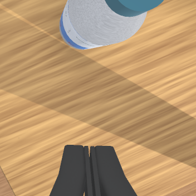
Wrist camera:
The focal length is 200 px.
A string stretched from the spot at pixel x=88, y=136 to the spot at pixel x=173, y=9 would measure 186 mm.
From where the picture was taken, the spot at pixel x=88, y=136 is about 259 mm away.
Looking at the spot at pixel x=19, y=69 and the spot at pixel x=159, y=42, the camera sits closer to the spot at pixel x=19, y=69.
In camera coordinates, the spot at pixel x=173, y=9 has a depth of 256 mm.
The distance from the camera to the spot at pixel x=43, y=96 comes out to 234 mm.
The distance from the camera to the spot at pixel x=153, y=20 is 252 mm.
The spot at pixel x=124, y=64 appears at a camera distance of 253 mm.
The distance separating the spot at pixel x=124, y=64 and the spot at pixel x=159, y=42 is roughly 52 mm.
